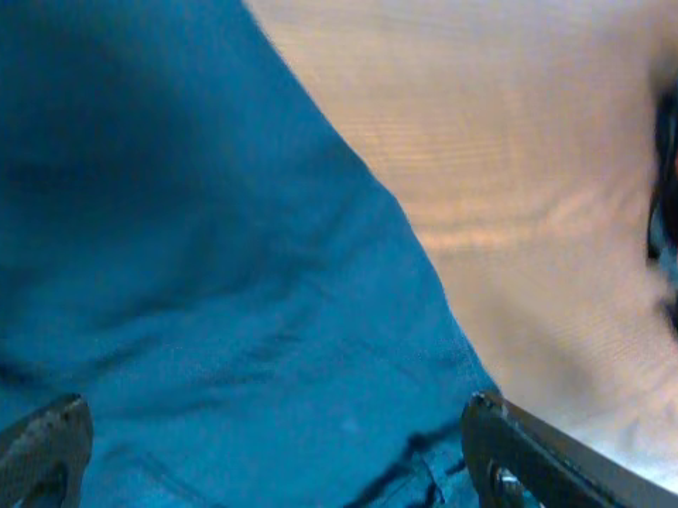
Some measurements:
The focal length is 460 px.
- Find: distance between gripper tips and the navy garment near column 177, row 268. (in inches) Answer in JSON.
- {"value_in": 6.3}
